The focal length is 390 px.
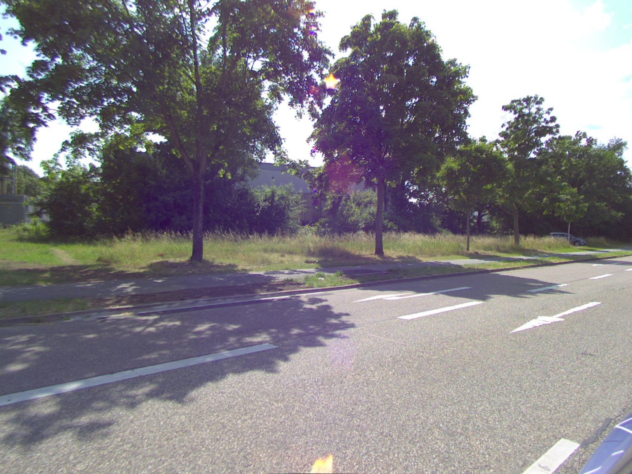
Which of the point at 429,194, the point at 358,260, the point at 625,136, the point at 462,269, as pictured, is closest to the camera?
the point at 462,269

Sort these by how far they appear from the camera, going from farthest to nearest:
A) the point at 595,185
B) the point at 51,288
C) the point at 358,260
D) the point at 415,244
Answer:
the point at 595,185 → the point at 415,244 → the point at 358,260 → the point at 51,288

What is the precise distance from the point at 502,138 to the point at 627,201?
41.8 m

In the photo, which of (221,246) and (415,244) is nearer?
(221,246)

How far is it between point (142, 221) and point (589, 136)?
60986 millimetres

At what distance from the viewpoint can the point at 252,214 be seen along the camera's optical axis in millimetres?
34571

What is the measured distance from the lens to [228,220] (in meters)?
32.3

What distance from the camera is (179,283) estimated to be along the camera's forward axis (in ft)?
33.6

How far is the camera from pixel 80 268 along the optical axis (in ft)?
42.3

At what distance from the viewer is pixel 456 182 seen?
91.3 ft

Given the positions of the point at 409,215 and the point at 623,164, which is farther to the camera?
the point at 623,164

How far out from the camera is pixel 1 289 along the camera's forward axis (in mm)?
8636

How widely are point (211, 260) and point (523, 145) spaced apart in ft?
103

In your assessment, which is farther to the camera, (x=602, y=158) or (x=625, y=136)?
(x=625, y=136)

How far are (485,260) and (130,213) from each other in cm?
2285

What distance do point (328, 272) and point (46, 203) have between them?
23111 mm

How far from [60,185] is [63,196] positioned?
1194 millimetres

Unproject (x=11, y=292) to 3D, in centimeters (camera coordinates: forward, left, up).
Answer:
(849, 662, -115)

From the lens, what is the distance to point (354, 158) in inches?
947

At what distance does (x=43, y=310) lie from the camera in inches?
270

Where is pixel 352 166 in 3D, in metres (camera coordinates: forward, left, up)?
(22.20, -2.10, 3.82)

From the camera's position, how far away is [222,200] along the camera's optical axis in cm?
3234

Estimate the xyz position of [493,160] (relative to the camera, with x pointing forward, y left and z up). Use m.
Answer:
(26.90, -12.16, 5.04)
